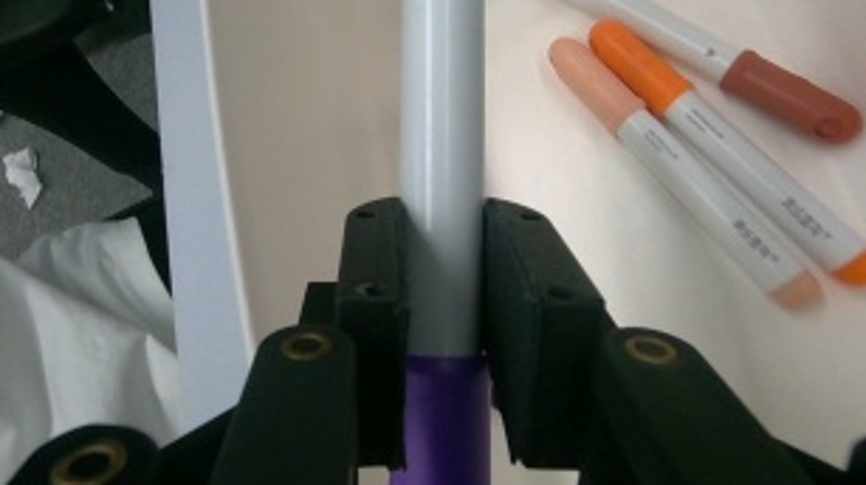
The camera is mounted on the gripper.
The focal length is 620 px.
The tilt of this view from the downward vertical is 19°.
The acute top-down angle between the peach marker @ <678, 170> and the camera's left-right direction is 54°.
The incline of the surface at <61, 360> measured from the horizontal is 10°.
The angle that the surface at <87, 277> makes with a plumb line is 53°.
